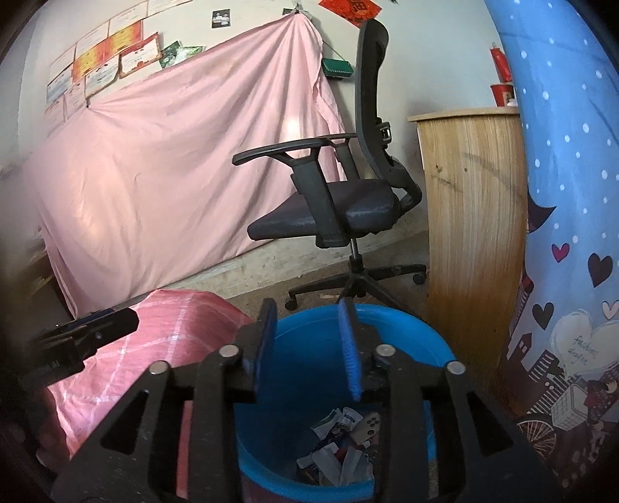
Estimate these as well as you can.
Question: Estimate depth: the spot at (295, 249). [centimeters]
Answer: 130.5

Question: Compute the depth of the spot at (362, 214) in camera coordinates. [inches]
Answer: 22.2

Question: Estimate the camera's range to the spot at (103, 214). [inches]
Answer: 36.3

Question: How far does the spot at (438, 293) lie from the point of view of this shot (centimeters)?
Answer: 64.2

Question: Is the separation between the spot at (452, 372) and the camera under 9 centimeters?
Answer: yes

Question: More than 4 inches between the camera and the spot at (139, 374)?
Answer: yes

